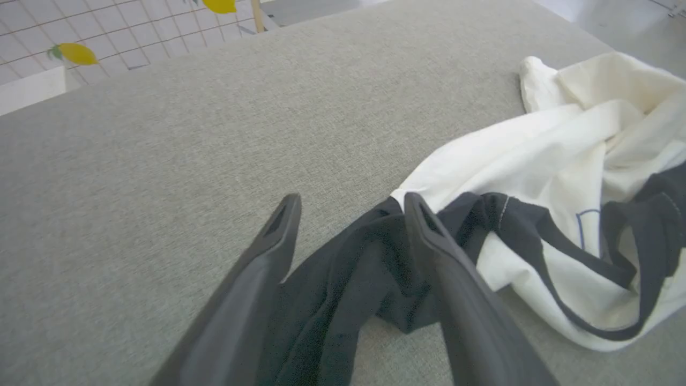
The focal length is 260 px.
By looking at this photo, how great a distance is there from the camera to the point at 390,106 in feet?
0.797

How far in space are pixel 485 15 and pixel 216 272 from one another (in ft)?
1.552

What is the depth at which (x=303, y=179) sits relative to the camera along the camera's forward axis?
191mm

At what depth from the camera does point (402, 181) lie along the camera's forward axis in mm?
198

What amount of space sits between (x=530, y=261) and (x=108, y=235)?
0.851 feet

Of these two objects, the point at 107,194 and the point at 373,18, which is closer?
the point at 107,194

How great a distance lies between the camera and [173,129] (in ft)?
0.681

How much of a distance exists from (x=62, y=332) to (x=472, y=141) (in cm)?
28.0

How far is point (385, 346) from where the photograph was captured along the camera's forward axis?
0.469 feet

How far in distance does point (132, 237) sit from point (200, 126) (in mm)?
95

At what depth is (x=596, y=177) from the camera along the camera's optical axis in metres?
0.181

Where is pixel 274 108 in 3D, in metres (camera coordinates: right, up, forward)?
(-0.057, 0.065, 0.229)

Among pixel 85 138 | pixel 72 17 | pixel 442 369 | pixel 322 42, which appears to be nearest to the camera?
pixel 442 369

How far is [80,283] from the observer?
0.142m

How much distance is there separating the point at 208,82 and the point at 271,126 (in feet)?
0.274

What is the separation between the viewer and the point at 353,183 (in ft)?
0.632

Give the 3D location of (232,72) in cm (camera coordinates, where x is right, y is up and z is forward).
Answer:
(-10.3, 10.6, 25.3)

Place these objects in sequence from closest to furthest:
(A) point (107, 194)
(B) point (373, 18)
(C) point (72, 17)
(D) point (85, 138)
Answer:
(A) point (107, 194), (D) point (85, 138), (B) point (373, 18), (C) point (72, 17)

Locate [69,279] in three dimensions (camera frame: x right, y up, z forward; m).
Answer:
(-0.153, -0.055, 0.143)

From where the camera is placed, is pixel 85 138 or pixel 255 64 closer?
pixel 85 138

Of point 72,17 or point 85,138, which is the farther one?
point 72,17

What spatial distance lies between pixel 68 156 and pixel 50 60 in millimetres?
648

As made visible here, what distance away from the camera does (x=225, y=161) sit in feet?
0.636
